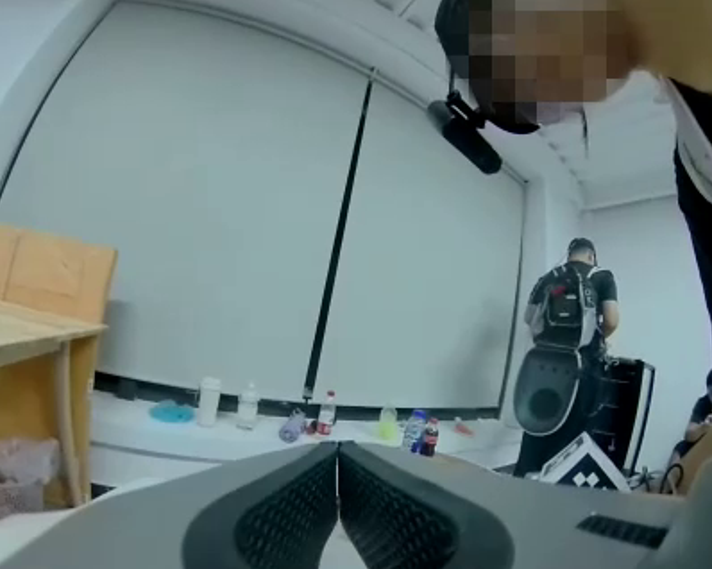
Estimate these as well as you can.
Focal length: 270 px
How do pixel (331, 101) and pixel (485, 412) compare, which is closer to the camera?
Pixel (331, 101)

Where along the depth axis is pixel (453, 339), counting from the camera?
1.71m

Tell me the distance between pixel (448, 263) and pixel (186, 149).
1.58m

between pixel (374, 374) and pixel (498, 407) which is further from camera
Pixel (498, 407)

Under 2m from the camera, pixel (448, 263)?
Yes

